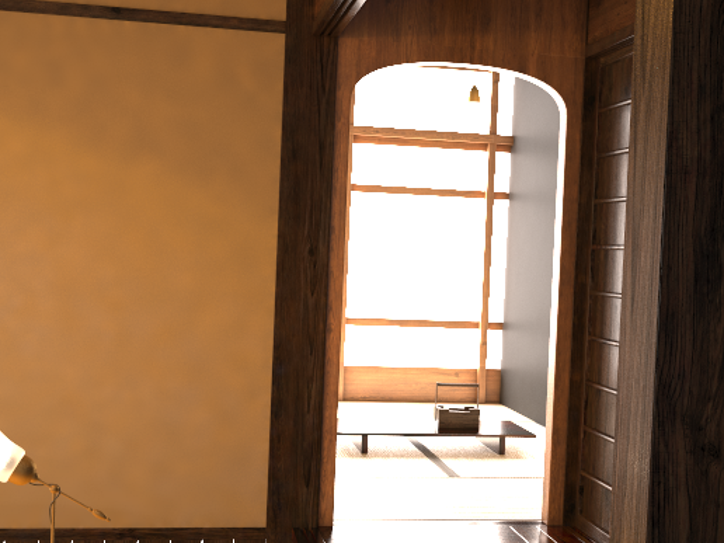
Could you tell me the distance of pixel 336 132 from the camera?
510cm

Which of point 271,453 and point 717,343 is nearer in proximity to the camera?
point 717,343

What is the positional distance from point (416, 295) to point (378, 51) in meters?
8.74

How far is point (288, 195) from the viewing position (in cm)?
507

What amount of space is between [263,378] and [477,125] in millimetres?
9653

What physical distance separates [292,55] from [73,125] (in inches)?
35.4

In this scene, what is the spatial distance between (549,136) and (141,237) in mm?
4194

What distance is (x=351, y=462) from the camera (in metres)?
6.70

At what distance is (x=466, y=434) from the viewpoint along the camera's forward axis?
7.09 metres

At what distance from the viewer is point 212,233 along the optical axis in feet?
16.5

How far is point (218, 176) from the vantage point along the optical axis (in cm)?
504

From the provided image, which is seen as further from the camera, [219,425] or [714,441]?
[219,425]

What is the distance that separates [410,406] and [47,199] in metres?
4.73

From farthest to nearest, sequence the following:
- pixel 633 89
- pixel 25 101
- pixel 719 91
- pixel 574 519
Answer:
pixel 574 519 > pixel 25 101 > pixel 633 89 > pixel 719 91

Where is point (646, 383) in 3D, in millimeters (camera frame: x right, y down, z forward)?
(292, 116, 1260)

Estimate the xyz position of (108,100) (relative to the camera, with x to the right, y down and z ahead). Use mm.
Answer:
(-985, -668, 4973)

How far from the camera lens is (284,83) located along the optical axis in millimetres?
5060

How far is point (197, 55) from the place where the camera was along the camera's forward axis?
5015 millimetres

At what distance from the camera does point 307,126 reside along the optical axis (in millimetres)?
5075

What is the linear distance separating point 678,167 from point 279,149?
12.8 ft

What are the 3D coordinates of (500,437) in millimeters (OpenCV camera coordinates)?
(797, 954, 7111)

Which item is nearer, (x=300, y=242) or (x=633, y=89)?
(x=633, y=89)

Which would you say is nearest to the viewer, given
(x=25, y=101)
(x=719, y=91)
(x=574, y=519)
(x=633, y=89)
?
(x=719, y=91)
